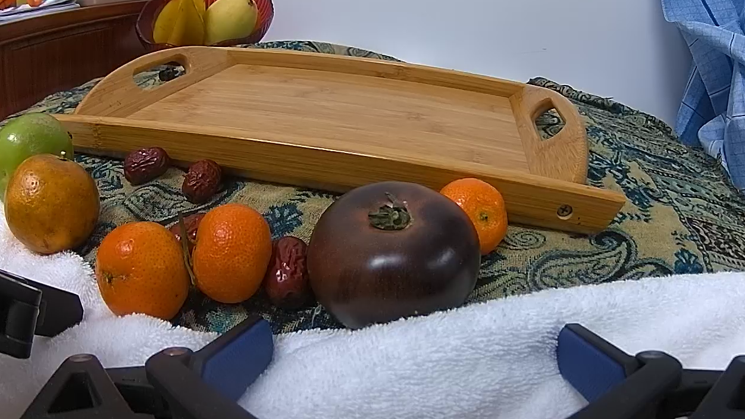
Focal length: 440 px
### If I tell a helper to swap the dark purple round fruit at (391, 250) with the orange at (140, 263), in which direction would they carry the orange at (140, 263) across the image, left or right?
right

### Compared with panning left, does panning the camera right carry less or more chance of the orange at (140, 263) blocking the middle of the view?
less

